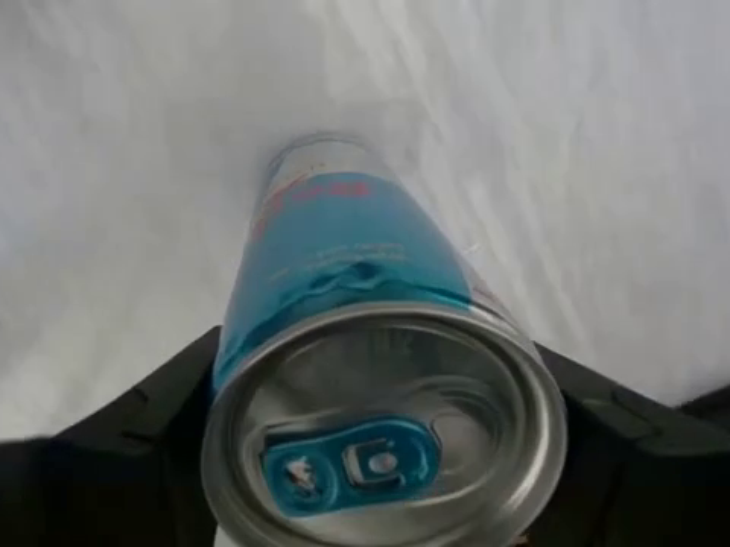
- How far is the slim blue can near (332, 289) to the spot at (396, 479)?
- 2.9 centimetres
- Along the viewing direction, how far away is the spot at (396, 479)?
- 7.2 centimetres
- How much farther than the spot at (438, 441) is the spot at (184, 82) from the camera?
- 9.5 centimetres
- Give the range difference of the spot at (178, 151) relative to the slim blue can near (332, 289).
- 10.8 centimetres
- Can you tell how far the spot at (720, 306) is from the camera?
- 23.8 centimetres
- Which sits further from the lens, the spot at (657, 444) or the spot at (720, 333)?
- the spot at (720, 333)
- Can you measure the spot at (178, 151) to the spot at (438, 441)?
- 14.7 centimetres
